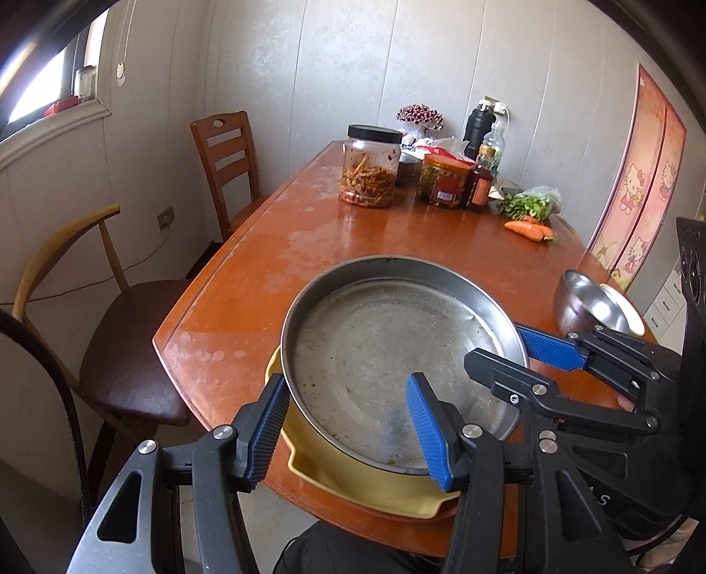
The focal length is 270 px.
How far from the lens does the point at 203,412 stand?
6.25 inches

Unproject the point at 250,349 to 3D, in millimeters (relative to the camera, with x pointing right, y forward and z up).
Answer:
(-80, 205, -33)

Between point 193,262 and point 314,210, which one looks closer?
point 314,210

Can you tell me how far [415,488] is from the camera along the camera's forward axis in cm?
11.1

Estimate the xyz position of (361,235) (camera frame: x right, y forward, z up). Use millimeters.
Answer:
(15, 364, 100)

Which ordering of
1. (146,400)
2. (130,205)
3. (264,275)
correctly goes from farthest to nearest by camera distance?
(130,205)
(146,400)
(264,275)

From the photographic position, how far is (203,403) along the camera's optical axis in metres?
0.163

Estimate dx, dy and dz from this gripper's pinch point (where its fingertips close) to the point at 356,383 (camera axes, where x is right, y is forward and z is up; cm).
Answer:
(0.4, 1.0, -0.5)

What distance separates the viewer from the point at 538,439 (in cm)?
6.7

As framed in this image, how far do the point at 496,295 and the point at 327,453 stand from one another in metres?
0.274

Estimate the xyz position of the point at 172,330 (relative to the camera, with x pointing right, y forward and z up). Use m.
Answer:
(-0.160, 0.206, -0.020)

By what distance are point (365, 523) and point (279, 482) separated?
5.6 cm

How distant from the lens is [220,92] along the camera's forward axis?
0.882 m

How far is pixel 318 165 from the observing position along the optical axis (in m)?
0.638

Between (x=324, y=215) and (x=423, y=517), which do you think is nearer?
(x=423, y=517)

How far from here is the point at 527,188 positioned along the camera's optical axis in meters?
1.132

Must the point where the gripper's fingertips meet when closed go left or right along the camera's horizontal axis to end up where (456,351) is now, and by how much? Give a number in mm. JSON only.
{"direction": "right", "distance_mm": 67}

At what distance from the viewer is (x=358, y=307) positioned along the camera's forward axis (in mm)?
170

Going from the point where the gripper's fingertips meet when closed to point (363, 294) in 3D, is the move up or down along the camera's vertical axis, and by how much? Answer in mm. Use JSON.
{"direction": "up", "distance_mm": 44}

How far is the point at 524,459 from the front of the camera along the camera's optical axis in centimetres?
6.3

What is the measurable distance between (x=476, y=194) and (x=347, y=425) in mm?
546

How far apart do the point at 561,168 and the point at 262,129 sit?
1.592 metres

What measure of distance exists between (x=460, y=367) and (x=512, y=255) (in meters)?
0.341

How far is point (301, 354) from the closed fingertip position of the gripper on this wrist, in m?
0.029

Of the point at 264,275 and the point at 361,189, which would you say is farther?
the point at 361,189

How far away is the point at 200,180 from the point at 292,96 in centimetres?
62.6

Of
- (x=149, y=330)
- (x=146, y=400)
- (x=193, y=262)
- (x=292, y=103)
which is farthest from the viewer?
(x=193, y=262)
